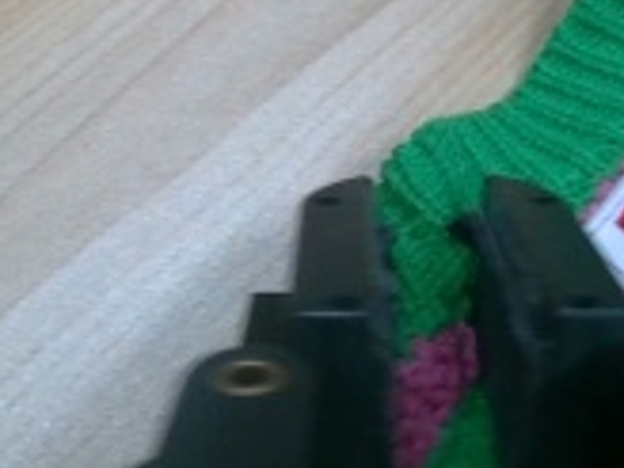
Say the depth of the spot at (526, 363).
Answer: About 76 millimetres from the camera.
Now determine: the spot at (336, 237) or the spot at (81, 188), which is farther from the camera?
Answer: The spot at (81, 188) is further.
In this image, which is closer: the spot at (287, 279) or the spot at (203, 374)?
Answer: Should be the spot at (203, 374).
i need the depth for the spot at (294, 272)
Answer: 85 millimetres.
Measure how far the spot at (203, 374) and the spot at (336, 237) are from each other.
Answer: It comes to 25 millimetres.
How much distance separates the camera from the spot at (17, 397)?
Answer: Somewhere near 104 millimetres.
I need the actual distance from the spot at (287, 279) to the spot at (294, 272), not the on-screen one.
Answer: They're about 28 millimetres apart.
